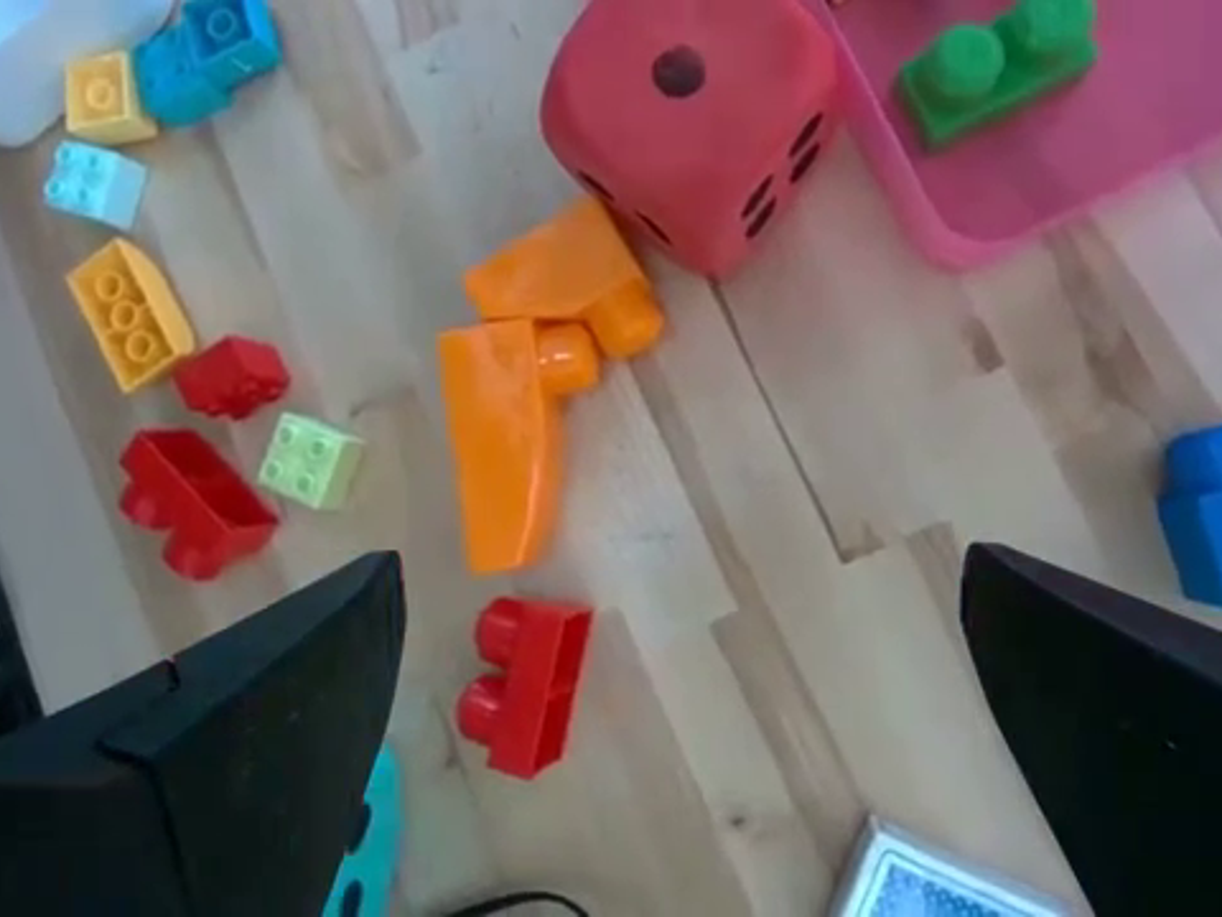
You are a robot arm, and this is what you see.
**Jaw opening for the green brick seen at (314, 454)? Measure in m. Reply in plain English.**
The width across the green brick seen at (314, 454) works out to 0.035 metres.

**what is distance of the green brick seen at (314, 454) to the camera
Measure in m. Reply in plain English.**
Looking through the camera, the green brick seen at (314, 454) is about 0.343 metres away.

